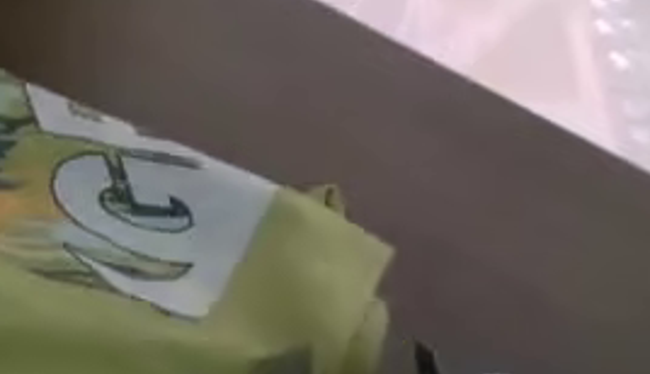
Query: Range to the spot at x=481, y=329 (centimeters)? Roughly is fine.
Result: 37cm
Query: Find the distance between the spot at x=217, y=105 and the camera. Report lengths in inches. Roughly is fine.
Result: 17in
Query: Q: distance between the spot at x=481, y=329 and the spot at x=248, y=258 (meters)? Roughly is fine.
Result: 0.12m
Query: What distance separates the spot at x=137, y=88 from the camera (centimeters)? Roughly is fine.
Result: 41cm
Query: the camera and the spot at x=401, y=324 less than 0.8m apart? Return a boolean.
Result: true
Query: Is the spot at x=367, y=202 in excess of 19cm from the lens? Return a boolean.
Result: true
